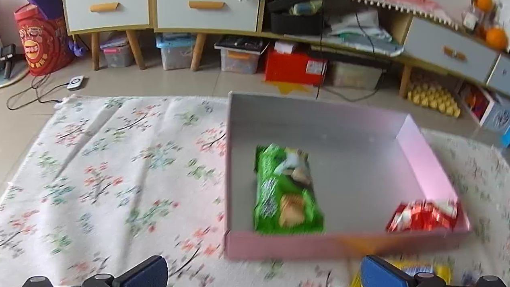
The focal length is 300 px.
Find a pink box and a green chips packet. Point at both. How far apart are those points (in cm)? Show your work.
Pink box: at (372, 162), depth ~ 36.9 cm
Green chips packet: at (287, 207), depth ~ 23.6 cm
Gap across the image ~ 13.1 cm
Depth gap = 36.9 - 23.6 = 13.3 cm
Straight-line distance = sqrt(gap across the image**2 + depth gap**2) = sqrt(13.1**2 + 13.3**2) = 18.7 cm
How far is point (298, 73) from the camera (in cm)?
107.5
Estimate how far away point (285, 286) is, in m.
0.24
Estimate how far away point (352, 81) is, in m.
1.11
